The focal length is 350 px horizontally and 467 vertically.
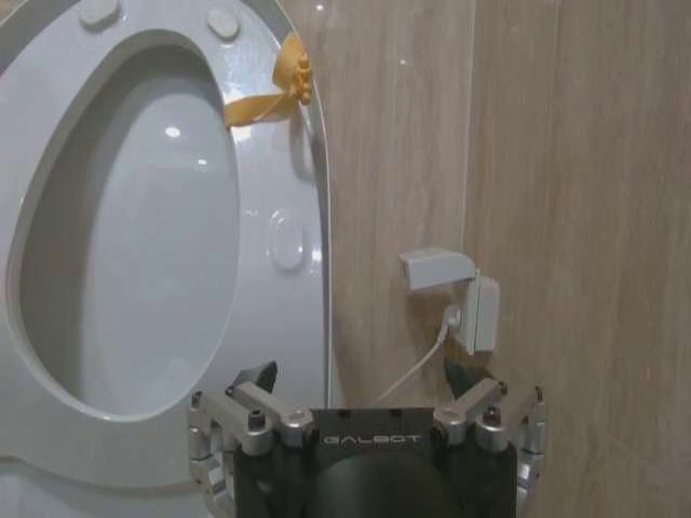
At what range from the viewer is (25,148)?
1.077ft

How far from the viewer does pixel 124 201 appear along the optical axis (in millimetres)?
374

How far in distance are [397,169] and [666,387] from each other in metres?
0.410

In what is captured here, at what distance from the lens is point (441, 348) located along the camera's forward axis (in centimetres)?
59.9

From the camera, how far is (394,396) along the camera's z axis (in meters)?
0.596

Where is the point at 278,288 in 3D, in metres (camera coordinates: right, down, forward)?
(-0.061, 0.013, 0.308)

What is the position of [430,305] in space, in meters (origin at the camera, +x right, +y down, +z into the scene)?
(0.142, 0.048, 0.599)

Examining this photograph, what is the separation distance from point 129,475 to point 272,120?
28.3cm

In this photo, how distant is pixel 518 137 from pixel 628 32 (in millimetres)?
167

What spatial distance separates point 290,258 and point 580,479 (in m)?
0.349

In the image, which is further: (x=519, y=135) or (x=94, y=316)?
(x=519, y=135)

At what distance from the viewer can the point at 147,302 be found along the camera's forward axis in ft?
1.212

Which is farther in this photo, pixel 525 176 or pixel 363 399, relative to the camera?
pixel 363 399

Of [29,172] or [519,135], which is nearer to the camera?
[29,172]

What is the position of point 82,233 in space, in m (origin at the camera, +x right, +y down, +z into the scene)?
(-0.281, -0.028, 0.367)

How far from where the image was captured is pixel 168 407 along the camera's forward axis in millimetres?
307

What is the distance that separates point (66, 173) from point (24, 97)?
2.42 inches

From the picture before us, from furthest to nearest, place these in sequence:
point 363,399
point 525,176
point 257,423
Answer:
point 363,399
point 525,176
point 257,423

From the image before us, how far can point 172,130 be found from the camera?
383 mm

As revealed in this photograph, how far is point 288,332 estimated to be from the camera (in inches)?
11.99

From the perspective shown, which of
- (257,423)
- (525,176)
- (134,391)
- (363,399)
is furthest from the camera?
(363,399)

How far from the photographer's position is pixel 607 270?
0.337 m

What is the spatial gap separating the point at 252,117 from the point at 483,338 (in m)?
0.408
